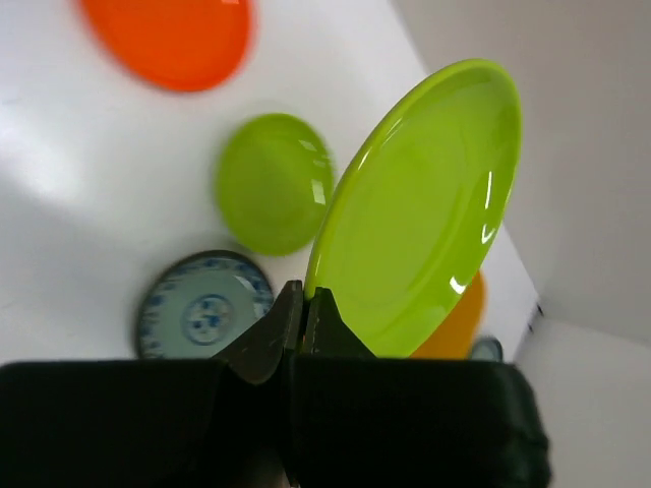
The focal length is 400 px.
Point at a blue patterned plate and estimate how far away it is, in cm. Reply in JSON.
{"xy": [199, 305], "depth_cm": 39.8}
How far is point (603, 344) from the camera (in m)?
0.907
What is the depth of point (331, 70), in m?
0.464
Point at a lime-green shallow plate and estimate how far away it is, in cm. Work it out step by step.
Location: (272, 182)
Opposite edges: (248, 246), (298, 119)
Size in the image = sqrt((298 - 248)^2 + (246 - 119)^2) = 136 px
Physical size: about 14.6 cm
Distance from the camera = focal length * physical size / size in the image = 400 * 14.6 / 136 = 42.9 cm
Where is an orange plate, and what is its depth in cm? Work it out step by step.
Location: (184, 45)
Opposite edges: (105, 45), (247, 45)
Size in the image = 247 - 105 = 142 px
Physical size: about 12.6 cm
Distance from the camera = focal length * physical size / size in the image = 400 * 12.6 / 142 = 35.5 cm
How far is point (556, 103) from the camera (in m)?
0.507
